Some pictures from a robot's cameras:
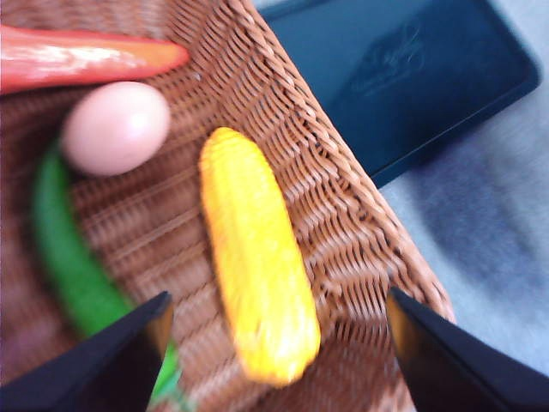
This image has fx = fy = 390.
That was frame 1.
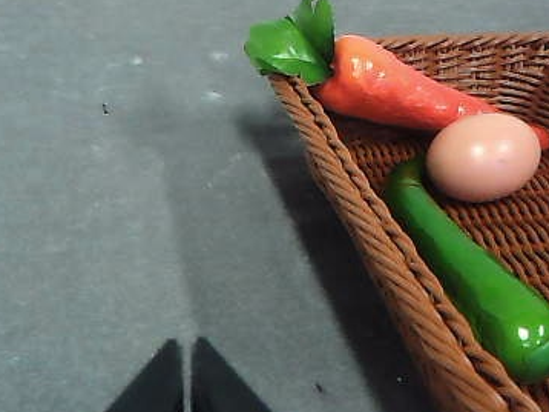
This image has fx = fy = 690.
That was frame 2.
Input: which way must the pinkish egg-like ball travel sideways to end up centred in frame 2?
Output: left
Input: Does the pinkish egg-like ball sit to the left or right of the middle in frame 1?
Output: left
